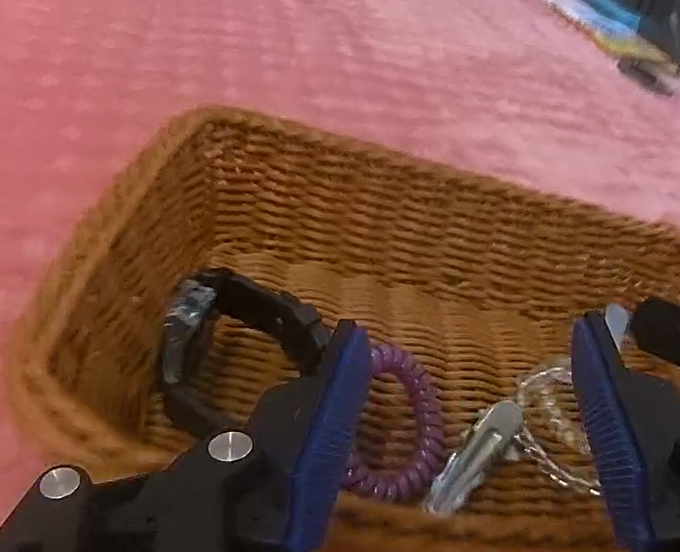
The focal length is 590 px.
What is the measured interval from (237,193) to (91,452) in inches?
6.49

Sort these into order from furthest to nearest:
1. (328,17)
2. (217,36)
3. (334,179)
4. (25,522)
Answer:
(328,17), (217,36), (334,179), (25,522)

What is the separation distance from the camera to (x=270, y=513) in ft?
0.251

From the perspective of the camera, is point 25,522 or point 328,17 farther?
point 328,17

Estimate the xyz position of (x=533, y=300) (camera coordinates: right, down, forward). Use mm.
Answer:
(97, 14, 288)

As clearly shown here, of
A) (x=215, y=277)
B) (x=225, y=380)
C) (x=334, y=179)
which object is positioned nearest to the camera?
(x=215, y=277)

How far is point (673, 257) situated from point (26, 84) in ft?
1.355

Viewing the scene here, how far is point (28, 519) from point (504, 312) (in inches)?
9.93

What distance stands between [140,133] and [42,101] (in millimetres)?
78

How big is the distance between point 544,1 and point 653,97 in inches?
15.69

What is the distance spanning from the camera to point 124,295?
19.7 cm

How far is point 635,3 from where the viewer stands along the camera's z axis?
76.21 inches

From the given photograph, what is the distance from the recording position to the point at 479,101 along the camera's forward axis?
498mm

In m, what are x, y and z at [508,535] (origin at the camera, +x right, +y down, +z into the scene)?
(0.040, 0.069, 0.140)

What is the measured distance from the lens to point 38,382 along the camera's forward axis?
0.465 ft

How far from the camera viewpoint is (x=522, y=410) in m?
0.214

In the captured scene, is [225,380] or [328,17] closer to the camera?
[225,380]

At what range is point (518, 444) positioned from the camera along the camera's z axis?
0.211m

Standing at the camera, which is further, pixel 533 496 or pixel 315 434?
pixel 533 496

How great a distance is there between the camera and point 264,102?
401 millimetres

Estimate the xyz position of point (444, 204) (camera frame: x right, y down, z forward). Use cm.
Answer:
(4.9, -3.4, 27.5)

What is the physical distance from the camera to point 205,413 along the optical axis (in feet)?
0.576

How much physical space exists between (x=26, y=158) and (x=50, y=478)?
26.8cm
